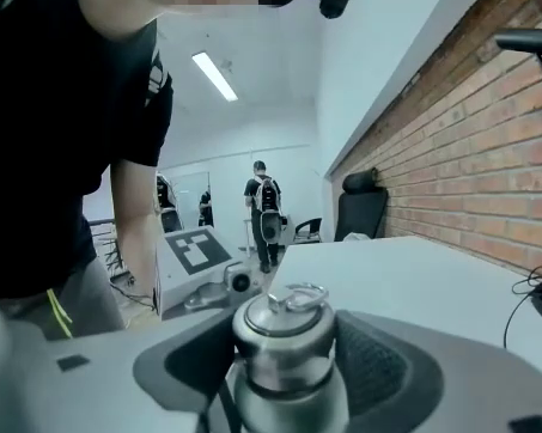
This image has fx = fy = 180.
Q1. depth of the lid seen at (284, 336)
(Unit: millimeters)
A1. Looks like 79 millimeters.

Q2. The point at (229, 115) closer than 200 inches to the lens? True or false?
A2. true

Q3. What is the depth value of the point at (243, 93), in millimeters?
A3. 3103 millimeters, roughly.

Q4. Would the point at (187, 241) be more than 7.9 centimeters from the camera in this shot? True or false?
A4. true

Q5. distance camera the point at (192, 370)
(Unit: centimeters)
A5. Maybe 6.4 centimeters.

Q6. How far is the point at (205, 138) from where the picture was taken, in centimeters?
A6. 373.1 centimeters, roughly.

